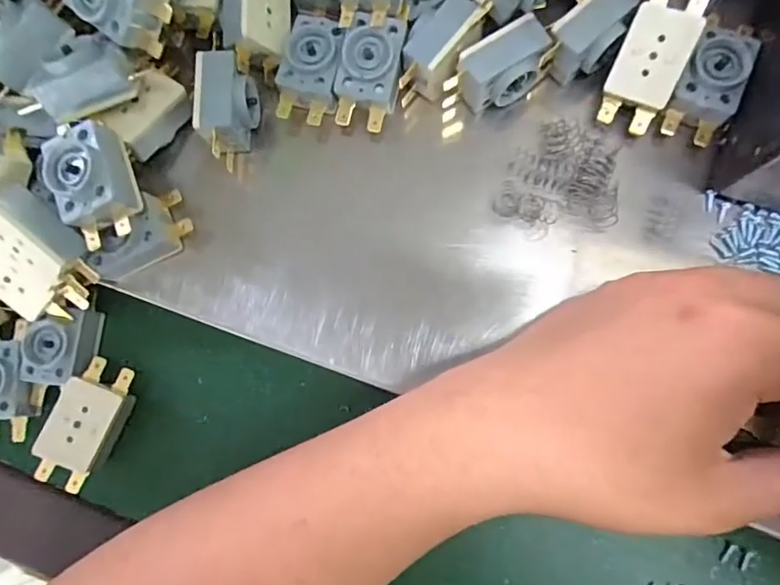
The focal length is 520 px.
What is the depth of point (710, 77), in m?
0.216
